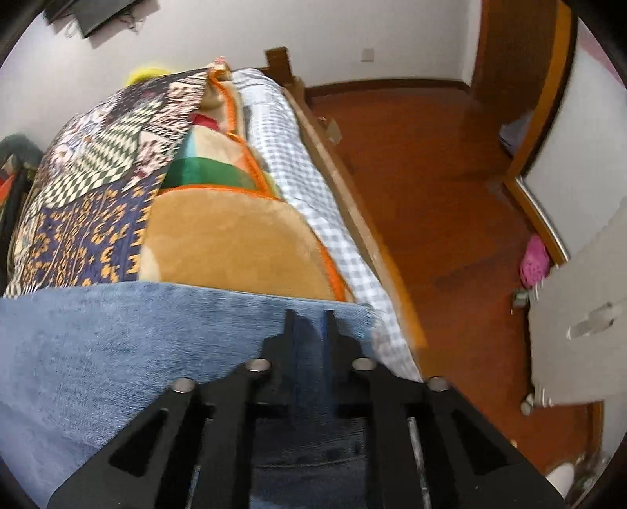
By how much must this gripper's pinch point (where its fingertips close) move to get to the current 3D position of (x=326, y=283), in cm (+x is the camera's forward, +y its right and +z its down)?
(4.9, 1.5, -2.0)

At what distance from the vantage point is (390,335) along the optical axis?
0.783 ft

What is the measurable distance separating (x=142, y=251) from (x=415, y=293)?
2.330 ft

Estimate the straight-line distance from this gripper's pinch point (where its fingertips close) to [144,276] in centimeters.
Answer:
10.9

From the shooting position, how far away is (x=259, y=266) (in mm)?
159

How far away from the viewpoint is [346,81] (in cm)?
126.1

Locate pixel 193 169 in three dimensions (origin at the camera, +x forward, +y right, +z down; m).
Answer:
(0.203, -0.106, -0.087)

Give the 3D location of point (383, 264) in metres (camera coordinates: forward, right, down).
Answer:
(0.321, 0.108, 0.005)

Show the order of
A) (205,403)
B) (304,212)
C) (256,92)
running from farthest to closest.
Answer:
(256,92), (304,212), (205,403)

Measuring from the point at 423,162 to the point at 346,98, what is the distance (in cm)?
72.1

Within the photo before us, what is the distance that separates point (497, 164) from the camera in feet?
3.020

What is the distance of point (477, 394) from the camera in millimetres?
501

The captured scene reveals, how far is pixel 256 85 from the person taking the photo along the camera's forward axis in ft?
1.602

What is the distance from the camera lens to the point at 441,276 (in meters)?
0.695

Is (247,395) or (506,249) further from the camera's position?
(506,249)

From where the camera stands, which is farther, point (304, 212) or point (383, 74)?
point (383, 74)

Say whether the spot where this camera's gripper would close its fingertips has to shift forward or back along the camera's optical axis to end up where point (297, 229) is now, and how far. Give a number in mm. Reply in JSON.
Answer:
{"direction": "forward", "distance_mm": 63}

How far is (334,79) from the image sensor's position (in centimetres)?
123.5

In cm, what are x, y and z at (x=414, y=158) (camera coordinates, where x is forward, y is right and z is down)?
(96.4, 50.8, -47.2)

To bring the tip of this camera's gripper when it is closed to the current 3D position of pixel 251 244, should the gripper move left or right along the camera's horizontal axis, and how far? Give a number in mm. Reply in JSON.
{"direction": "left", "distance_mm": 37}

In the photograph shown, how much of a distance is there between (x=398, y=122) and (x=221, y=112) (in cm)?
115.0

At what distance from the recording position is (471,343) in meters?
0.580

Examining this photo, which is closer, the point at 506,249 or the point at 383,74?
the point at 506,249

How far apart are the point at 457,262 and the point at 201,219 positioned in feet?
2.670

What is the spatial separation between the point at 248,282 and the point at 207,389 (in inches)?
3.49

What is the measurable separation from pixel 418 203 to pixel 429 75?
4.635ft

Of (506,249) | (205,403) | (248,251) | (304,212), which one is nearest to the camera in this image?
(205,403)
